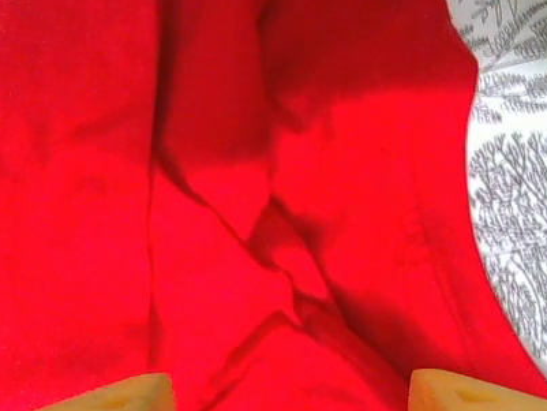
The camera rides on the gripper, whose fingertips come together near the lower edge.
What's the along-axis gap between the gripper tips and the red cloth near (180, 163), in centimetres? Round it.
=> Looks like 8 cm.
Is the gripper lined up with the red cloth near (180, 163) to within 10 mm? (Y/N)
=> N
